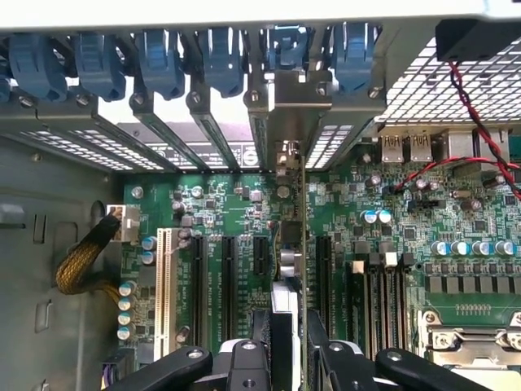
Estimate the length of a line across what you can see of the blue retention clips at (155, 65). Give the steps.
True span ≈ 1.2 cm
Endpoints: (140, 68), (178, 61)
Span in pixels = √((178 - 140)² + (68 - 61)²) = 39 px
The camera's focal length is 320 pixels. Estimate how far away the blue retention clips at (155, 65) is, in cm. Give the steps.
Distance = focal length · true span / span in pixels = 320 · 1.2 / 39 = 9.8 cm
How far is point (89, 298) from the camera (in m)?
0.192
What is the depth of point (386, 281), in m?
0.204
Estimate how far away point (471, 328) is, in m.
0.200
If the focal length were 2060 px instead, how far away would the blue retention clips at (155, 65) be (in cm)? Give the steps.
Distance = focal length · true span / span in pixels = 2060 · 1.2 / 39 = 63.4 cm
